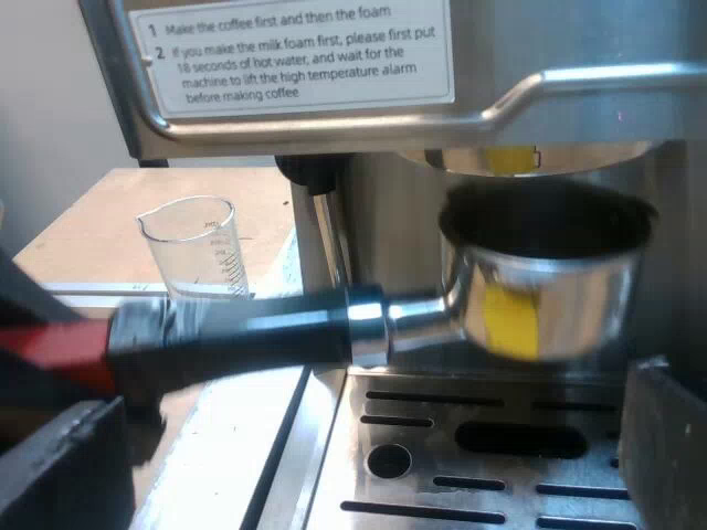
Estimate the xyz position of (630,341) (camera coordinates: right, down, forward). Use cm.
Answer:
(12.1, 2.9, 30.9)

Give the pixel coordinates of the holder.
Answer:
(541, 293)

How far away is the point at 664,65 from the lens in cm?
13.6

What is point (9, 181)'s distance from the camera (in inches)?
42.24

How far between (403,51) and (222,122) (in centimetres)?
4.6

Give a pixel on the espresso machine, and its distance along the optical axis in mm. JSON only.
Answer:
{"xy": [298, 66], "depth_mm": 150}

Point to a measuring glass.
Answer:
(190, 248)

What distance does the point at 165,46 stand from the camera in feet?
0.50

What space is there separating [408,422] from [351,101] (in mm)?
196

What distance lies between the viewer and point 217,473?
1.014ft

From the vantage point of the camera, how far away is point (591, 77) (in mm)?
140

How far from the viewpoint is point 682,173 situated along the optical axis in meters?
0.27

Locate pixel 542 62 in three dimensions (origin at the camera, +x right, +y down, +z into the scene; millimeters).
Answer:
(37, -45, 141)

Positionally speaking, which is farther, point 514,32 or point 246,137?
point 246,137

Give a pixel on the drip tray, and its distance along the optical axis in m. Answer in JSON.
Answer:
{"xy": [497, 486], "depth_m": 0.279}

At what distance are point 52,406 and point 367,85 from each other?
0.417ft

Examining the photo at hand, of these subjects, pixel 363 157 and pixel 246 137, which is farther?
pixel 363 157

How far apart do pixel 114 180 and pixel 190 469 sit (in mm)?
481

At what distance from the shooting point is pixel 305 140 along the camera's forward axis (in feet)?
0.53

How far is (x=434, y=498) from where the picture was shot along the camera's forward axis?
0.911 feet

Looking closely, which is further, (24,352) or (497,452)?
(497,452)
